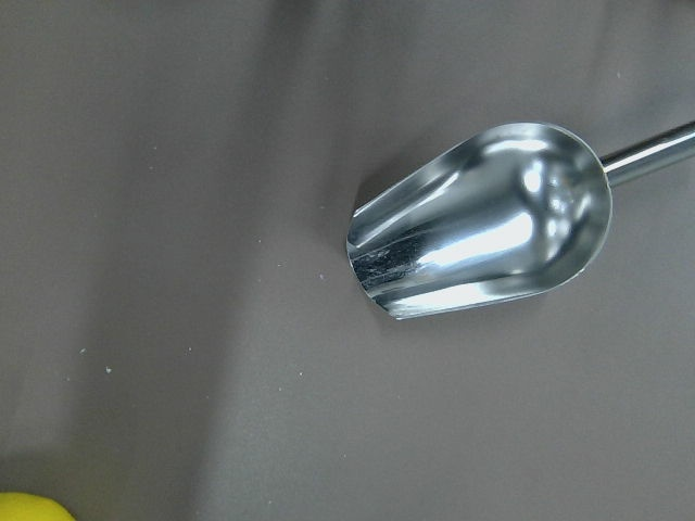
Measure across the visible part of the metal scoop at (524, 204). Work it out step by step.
Actual size ≈ 9.6 cm
Endpoints: (508, 124), (542, 292)
Size in pixels = √((542 − 508)² + (292 − 124)²) = 171 px
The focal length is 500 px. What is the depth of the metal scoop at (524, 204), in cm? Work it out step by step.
Distance from the camera = focal length × actual size / size in pixels = 500 × 9.6 / 171 = 28.1 cm
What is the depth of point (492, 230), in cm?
29.4
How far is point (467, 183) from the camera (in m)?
0.285
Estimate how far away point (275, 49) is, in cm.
29.8
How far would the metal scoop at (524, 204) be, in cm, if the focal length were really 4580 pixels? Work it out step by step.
Distance from the camera = focal length × actual size / size in pixels = 4580 × 9.6 / 171 = 257.1 cm
